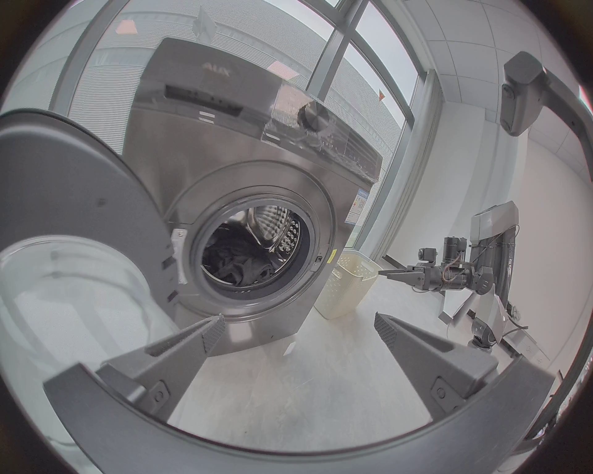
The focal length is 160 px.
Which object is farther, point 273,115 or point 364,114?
point 364,114

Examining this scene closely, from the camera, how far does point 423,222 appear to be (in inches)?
77.48

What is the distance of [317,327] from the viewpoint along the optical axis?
0.791 meters

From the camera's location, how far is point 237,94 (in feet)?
0.575

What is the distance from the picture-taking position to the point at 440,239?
1.809 m

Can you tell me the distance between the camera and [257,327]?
1.647ft

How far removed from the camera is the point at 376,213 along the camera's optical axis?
1927 mm

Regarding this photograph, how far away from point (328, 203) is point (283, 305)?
0.357 m

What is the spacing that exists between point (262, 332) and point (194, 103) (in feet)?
2.168

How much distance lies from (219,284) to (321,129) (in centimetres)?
44.9

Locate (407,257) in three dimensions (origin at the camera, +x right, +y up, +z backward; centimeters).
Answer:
(172.5, -33.8, -216.1)

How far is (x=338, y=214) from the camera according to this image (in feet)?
1.418

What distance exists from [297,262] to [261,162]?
1.040ft

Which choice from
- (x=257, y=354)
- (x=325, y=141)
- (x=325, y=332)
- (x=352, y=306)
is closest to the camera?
(x=325, y=141)

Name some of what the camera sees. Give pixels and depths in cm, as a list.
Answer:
- drum (247, 253): 53.5 cm
- machine (247, 136): 22.2 cm

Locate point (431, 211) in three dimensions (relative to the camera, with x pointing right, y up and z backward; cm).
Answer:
(197.1, 35.6, -187.5)

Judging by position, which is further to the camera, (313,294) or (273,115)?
(313,294)

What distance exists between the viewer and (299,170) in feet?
0.999
